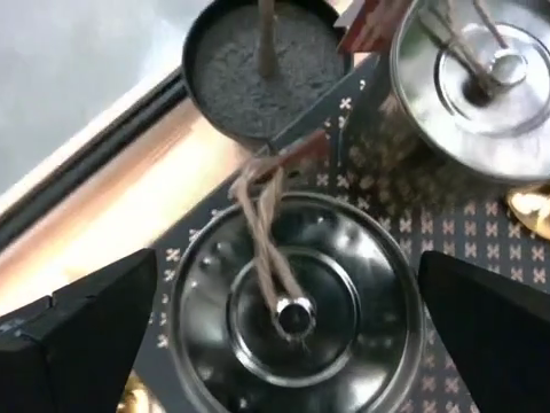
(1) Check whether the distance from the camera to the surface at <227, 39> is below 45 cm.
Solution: yes
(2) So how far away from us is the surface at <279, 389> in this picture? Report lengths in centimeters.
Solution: around 10.5 cm
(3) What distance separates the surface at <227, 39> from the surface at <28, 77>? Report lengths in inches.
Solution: around 56.0 in
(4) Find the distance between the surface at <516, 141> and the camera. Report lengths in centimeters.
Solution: around 12.2 cm
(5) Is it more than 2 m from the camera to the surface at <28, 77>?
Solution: no
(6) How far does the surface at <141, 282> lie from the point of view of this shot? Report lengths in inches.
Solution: around 3.6 in
